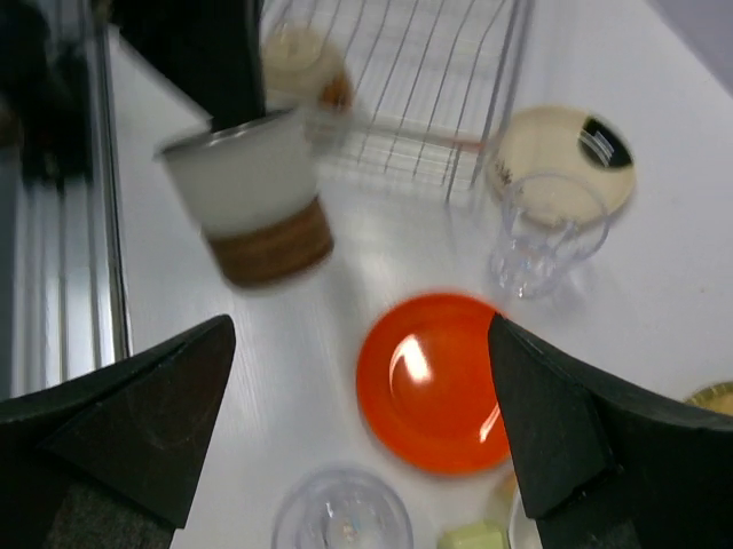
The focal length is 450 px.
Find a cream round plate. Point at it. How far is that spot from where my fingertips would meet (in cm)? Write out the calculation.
Where the fingertips would meet: pixel (359, 328), depth ~ 14.9 cm
Cream round plate: pixel (561, 140), depth ~ 49.0 cm
Ahead = object depth - fingertip depth = 49.0 - 14.9 = 34.1 cm
Right of the fingertips ~ 20.9 cm
Down from the fingertips ~ -16.3 cm
Total distance = sqrt(ahead**2 + right**2 + down**2) = sqrt(34.1**2 + 20.9**2 + (-16.3)**2) = 43.2 cm
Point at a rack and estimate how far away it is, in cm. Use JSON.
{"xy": [433, 65], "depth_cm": 55.3}
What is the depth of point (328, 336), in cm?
40.8
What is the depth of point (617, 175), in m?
0.462
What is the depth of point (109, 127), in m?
0.524
